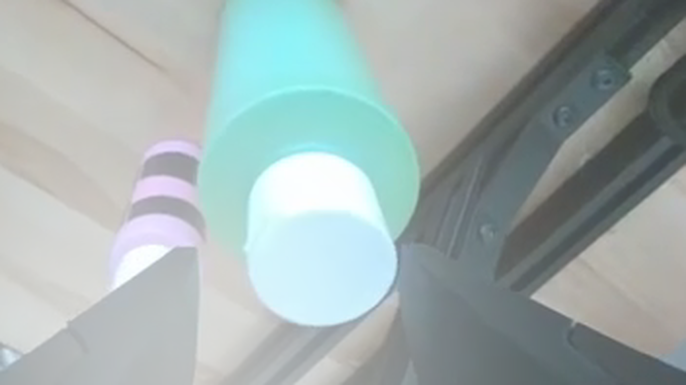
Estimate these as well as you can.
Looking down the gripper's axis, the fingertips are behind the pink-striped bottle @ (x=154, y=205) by 11.6 centimetres.
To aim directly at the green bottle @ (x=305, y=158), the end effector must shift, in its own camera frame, up.
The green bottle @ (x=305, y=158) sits 12.5 centimetres from the camera.
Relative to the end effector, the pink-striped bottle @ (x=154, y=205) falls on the left.
